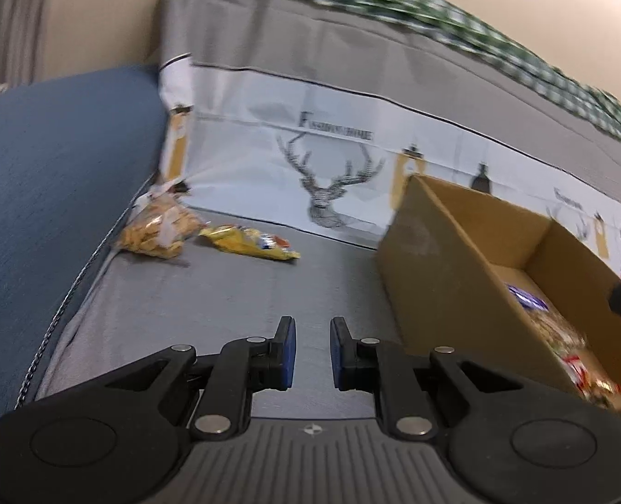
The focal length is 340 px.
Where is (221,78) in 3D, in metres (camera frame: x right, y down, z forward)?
(-0.152, -0.291, 0.510)

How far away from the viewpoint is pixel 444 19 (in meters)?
0.532

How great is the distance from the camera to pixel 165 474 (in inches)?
1.81

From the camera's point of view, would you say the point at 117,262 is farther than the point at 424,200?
No

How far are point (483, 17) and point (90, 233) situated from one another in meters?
0.982

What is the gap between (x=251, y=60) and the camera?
0.510m

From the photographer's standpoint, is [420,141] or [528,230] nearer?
[528,230]

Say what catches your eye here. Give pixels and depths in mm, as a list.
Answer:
- box (440, 257): 298 mm
- yellow packet (251, 246): 386 mm

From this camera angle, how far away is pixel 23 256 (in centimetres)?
14.6

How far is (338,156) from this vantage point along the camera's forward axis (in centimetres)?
57.9

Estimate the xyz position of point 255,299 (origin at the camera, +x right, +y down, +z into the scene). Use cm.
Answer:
(-5.5, 4.7, 33.2)

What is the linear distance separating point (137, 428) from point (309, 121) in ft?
1.878

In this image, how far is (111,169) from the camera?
27.3cm

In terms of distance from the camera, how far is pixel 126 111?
12.49 inches

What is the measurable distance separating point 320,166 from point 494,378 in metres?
0.538

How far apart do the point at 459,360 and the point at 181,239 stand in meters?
0.321

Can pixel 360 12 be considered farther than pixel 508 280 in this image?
Yes

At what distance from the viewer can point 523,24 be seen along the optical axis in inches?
26.27
